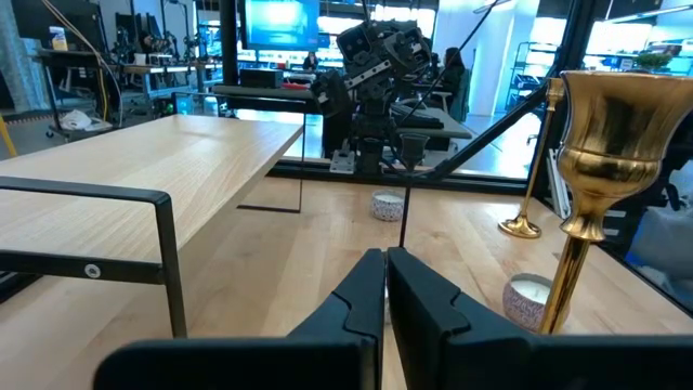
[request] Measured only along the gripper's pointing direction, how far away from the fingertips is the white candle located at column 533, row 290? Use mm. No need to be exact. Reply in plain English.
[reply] The white candle located at column 533, row 290: 224 mm.
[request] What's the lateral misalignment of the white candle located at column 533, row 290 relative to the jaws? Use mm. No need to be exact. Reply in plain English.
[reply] My estimate is 188 mm right.
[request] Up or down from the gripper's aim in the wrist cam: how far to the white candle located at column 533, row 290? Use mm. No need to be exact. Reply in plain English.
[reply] You need 167 mm down.
